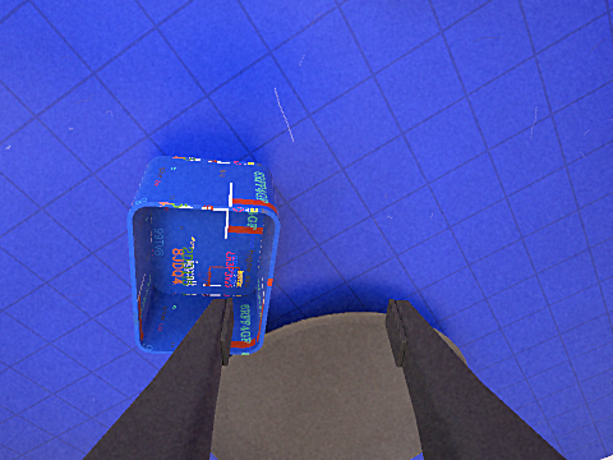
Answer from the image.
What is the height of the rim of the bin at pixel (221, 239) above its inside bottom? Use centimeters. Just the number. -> 5.1
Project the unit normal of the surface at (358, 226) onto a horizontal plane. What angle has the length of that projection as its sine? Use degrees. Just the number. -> 0
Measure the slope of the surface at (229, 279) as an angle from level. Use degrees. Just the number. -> 0
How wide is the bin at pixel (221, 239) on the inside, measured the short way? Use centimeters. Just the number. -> 7.0
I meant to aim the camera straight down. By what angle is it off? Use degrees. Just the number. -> 35
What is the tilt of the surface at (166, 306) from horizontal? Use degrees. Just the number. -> 90
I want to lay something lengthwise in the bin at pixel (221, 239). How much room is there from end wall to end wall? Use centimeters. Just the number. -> 10.1
